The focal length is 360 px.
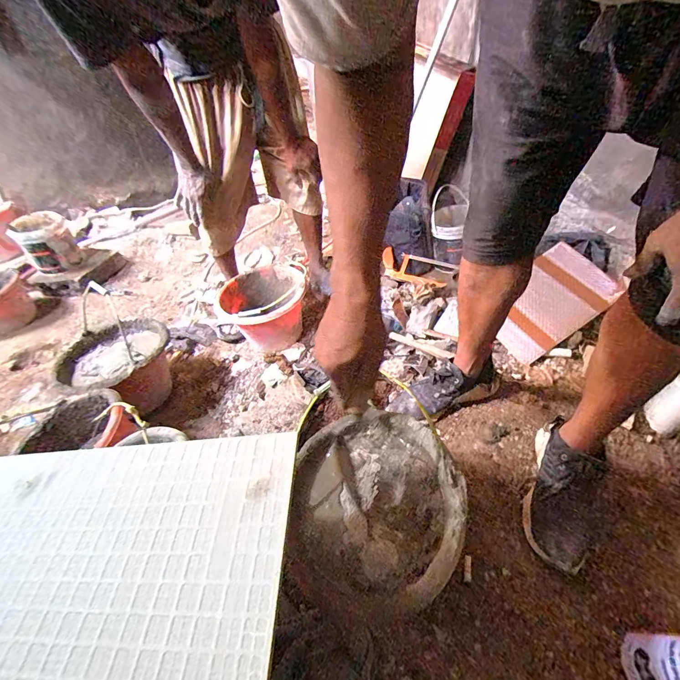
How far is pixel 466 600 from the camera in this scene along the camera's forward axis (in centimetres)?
59.1

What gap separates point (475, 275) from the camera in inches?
26.68

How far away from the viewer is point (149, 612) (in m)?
0.339

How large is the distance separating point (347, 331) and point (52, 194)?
259.5 cm

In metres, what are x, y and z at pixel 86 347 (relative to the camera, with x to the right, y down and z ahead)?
(-0.730, 0.022, 1.027)

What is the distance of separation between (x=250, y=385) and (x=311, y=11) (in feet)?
3.155

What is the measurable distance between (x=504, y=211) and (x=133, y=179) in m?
2.331

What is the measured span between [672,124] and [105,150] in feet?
8.643

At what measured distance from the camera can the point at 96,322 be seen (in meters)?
1.413

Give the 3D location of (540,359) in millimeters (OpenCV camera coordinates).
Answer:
(592, 57, 1051)

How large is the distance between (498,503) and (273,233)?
5.256 ft

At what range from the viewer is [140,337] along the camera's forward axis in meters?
1.067

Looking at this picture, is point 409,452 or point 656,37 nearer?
point 656,37

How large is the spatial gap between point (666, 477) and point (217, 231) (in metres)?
1.437

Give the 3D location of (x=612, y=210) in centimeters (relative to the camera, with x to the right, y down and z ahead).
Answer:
(88.3, -42.0, 115.4)

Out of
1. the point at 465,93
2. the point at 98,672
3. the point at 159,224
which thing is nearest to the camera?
the point at 98,672

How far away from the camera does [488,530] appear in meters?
0.644

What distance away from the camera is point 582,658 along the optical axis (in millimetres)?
558

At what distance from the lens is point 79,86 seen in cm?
198.4

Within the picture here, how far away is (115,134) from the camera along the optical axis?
209.4 cm

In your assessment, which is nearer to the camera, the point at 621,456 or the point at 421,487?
the point at 421,487

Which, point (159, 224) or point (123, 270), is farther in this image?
point (159, 224)

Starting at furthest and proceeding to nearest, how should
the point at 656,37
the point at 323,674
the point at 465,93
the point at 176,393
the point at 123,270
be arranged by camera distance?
the point at 123,270, the point at 465,93, the point at 176,393, the point at 323,674, the point at 656,37
